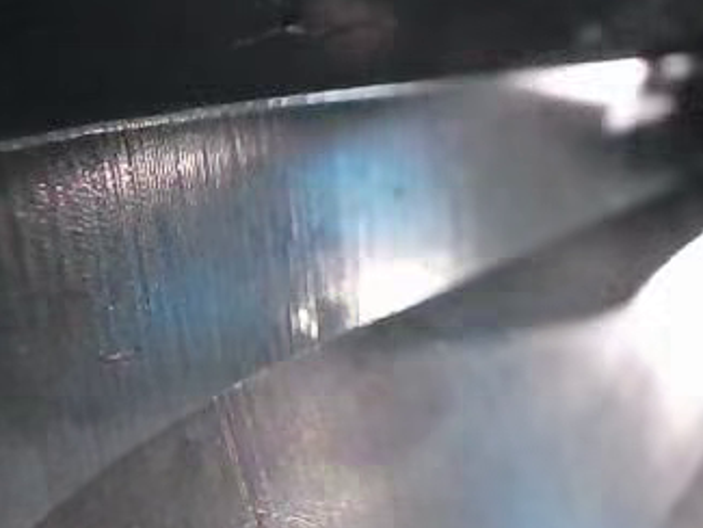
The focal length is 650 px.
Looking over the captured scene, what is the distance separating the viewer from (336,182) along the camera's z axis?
8.7 cm

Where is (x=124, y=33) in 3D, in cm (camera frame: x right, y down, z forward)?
(-2.2, -2.3, 7.0)

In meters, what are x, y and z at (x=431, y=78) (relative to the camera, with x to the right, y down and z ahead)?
(0.012, -0.027, 0.094)

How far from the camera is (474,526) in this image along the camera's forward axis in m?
0.096

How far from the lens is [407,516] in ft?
0.320

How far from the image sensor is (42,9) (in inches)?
2.63

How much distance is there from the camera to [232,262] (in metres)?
0.089

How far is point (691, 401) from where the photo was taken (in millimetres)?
94

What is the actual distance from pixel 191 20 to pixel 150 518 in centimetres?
6.1

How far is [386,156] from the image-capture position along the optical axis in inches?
3.46

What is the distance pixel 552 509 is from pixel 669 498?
18mm

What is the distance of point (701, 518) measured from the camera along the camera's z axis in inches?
3.49

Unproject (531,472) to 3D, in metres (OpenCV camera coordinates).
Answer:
(0.028, 0.032, 0.098)

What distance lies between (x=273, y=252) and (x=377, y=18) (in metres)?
0.032

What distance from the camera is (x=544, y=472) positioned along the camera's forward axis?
3.82 inches

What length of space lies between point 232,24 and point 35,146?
2.4cm
